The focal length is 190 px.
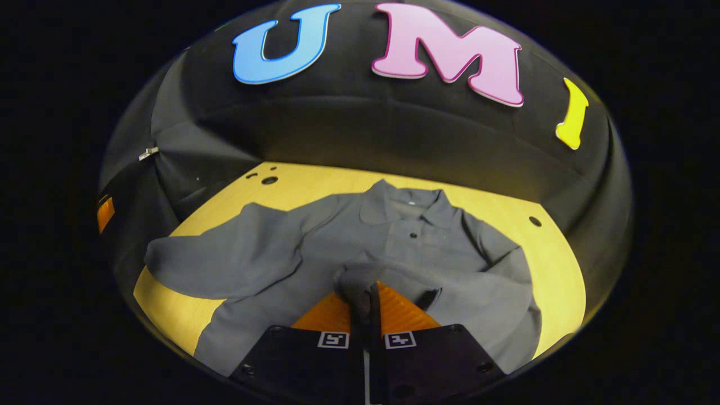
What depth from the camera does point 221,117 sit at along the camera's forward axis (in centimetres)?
38.7

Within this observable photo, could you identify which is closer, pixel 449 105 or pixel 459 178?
pixel 449 105

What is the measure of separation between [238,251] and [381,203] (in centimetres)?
31.4

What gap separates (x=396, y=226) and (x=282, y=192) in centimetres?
30.8

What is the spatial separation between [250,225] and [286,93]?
37.2 cm

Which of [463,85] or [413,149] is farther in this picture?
[413,149]

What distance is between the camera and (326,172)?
540 millimetres

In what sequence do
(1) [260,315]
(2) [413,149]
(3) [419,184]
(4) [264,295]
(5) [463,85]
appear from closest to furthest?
(1) [260,315] < (4) [264,295] < (5) [463,85] < (2) [413,149] < (3) [419,184]

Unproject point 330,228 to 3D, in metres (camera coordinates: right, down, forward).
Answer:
(-0.058, 0.047, 0.342)

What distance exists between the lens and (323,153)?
20.15 inches

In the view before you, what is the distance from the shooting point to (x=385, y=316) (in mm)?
86

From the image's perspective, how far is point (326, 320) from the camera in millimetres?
80

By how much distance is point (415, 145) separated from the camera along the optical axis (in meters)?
0.429

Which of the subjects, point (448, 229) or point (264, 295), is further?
point (448, 229)

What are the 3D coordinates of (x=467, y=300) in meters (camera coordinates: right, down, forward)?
(0.137, 0.135, 0.172)

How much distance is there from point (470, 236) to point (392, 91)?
0.390m

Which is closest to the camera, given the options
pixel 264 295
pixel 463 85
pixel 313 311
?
pixel 313 311

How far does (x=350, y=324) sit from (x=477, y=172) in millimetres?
539

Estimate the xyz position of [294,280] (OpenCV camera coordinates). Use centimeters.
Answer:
(-10.0, 12.6, 23.9)

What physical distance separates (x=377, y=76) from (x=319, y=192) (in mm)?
348

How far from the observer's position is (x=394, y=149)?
45.6 centimetres

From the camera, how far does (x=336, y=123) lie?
16.32 inches

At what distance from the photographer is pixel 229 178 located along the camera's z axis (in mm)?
519
